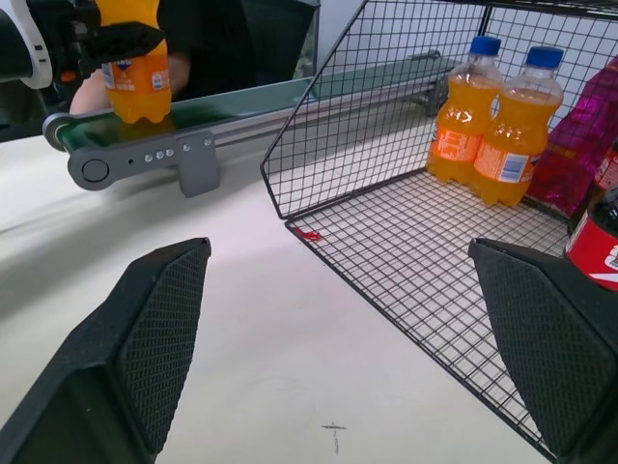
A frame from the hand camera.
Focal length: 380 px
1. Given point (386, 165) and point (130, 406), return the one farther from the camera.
point (386, 165)
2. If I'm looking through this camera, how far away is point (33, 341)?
about 10.5 in
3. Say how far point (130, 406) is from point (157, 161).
about 14.0 in
